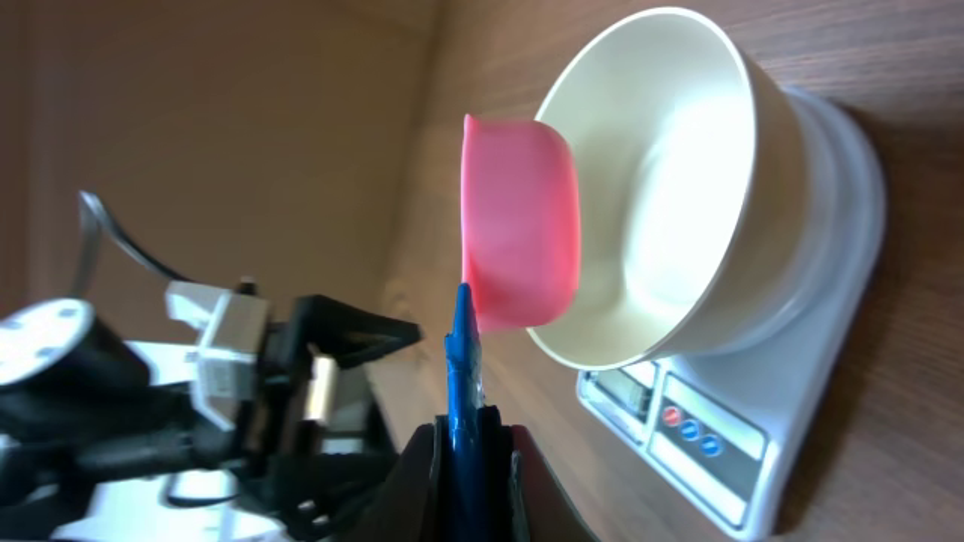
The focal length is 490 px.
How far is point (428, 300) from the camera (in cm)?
73.6
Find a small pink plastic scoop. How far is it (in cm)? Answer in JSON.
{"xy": [520, 188], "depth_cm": 13.5}
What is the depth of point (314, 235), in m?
0.946
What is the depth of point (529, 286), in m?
0.135
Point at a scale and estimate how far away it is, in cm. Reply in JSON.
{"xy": [708, 411], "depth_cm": 25.2}
